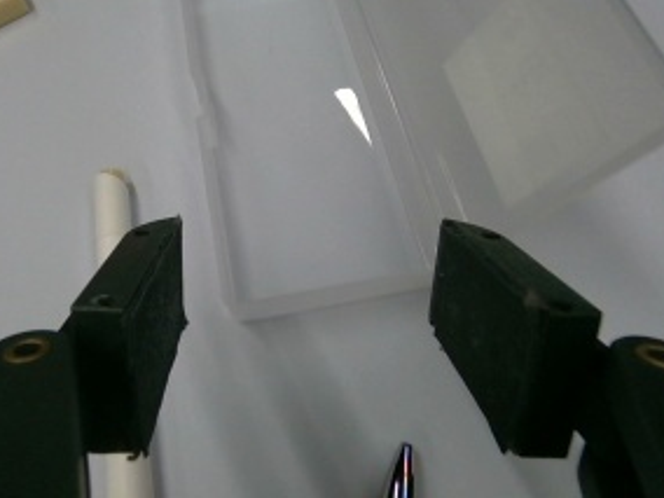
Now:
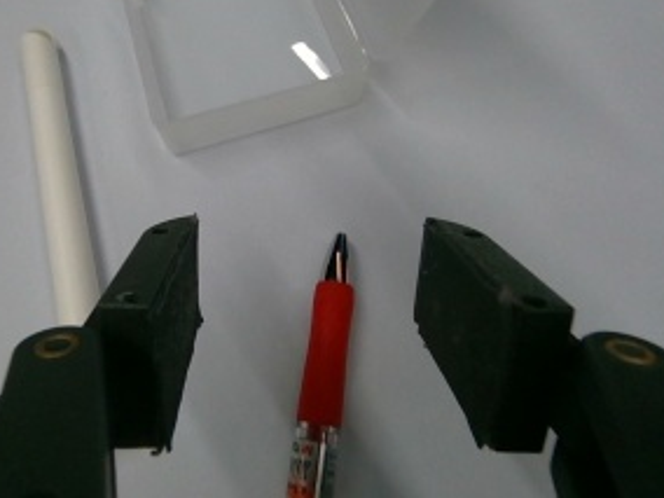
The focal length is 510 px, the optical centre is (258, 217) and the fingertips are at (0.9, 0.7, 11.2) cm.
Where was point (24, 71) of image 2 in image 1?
[95, 215]
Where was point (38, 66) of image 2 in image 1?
[109, 211]
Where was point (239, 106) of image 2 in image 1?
[311, 291]
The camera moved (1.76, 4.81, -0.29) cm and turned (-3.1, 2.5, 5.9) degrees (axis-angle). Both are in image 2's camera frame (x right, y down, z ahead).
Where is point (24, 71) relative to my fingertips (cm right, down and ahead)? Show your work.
Same point in image 1: (95, 215)
Lens distortion: small
With the camera's turn undone = (95, 215) rotated by (3.1, -2.5, -5.9) degrees = (69, 205)
Disparity in y = 205 - 71 = 134 px
Pixels from centre = 205 - 217 = -12 px
Depth = (focal length * move down - pixels from centre * move ahead) / disparity = (510 * 4.81 - (-12) * (-0.29)) / 134 = (2453.1 - 3.48) / 134 = 2449.62 / 134 = 18.3 cm
Right of the camera = (x - centre x) * depth / focal length = (24 - 258) * 18.3 / 510 = -8.4 cm
Down from the camera = (y - centre y) * depth / focal length = (71 - 217) * 18.3 / 510 = -5.2 cm
From the fingertips = (right, down, depth) - fingertips = (-8.4, -5.2, 18.3) - (0.9, 0.7, 11.2) = (-9.3, -5.9, 7.1) cm
Between the fingers? no
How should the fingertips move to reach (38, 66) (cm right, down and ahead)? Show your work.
Same point in image 1: (109, 211)
Lens distortion: small
With the camera's turn undone = (109, 211) rotated by (3.1, -2.5, -5.9) degrees = (83, 200)
Disparity in y = 200 - 66 = 134 px
Pixels from centre = 200 - 217 = -17 px
Depth = (focal length * move down - pixels from centre * move ahead) / disparity = (510 * 4.81 - (-17) * (-0.29)) / 134 = (2453.1 - 4.93) / 134 = 2448.17 / 134 = 18.3 cm
Right of the camera = (x - centre x) * depth / focal length = (38 - 258) * 18.3 / 510 = -7.9 cm
Down from the camera = (y - centre y) * depth / focal length = (66 - 217) * 18.3 / 510 = -5.4 cm
From the fingertips = (right, down, depth) - fingertips = (-7.9, -5.4, 18.3) - (0.9, 0.7, 11.2) = (-8.8, -6.1, 7.1) cm
Between the fingers? no
